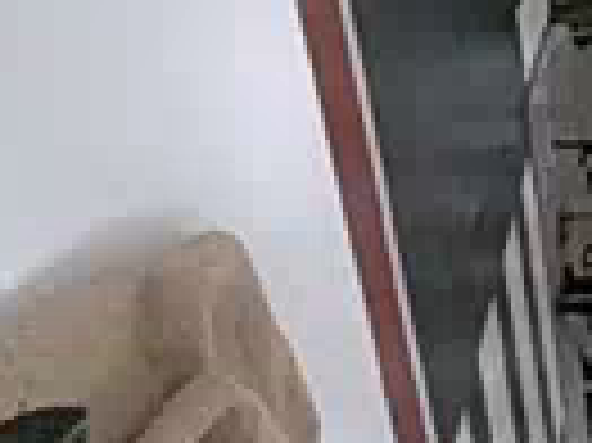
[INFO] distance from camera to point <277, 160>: 58 cm
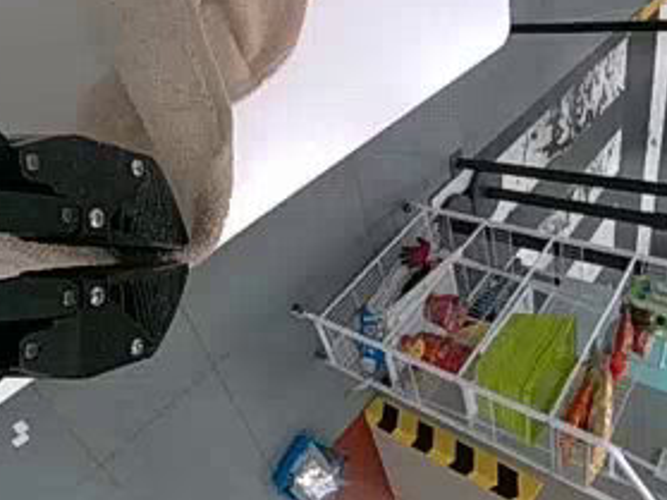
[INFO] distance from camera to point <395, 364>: 174 cm
